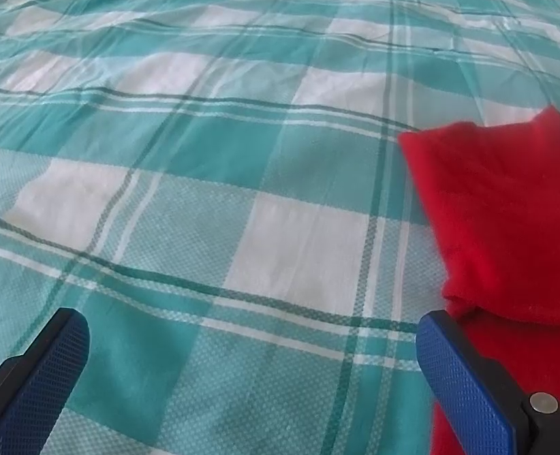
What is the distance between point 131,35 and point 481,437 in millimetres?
528

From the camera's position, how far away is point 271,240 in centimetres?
25.9

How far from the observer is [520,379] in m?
0.187

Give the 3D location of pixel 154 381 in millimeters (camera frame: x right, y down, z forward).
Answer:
(-61, 78, 194)

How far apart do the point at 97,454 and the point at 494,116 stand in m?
0.396

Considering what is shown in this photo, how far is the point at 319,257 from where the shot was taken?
0.252m

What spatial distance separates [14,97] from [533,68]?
600mm

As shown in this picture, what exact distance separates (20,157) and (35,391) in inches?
11.66

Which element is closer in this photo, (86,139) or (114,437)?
(114,437)

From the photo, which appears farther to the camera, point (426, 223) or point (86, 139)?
point (86, 139)

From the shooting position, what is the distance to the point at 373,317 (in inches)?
8.94

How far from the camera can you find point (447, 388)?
9.9 centimetres

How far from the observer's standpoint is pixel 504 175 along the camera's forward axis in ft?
0.947

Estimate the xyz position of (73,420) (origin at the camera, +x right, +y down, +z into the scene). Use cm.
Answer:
(-9.9, 9.7, 17.4)

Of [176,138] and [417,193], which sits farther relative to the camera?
[176,138]

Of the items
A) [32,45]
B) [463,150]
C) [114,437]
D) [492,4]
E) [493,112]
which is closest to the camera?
[114,437]

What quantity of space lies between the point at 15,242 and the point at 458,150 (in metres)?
0.326

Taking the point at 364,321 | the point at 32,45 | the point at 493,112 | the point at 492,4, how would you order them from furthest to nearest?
the point at 492,4, the point at 32,45, the point at 493,112, the point at 364,321

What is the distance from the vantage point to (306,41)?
42.9 cm

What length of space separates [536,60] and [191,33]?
43.9 cm

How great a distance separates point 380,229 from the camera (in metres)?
0.266

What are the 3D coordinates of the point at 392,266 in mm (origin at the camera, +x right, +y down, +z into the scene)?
(68, 24, 249)

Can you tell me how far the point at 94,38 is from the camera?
0.462 m
